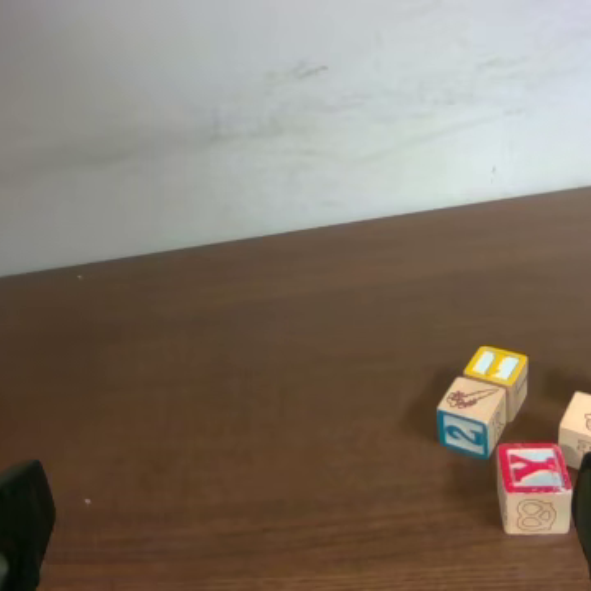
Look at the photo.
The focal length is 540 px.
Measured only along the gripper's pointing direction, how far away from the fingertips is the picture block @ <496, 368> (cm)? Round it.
20 centimeters or so.
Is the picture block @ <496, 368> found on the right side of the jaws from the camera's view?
Yes.
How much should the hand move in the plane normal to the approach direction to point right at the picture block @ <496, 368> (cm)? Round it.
The gripper should go 11 centimeters right and 11 centimeters down.
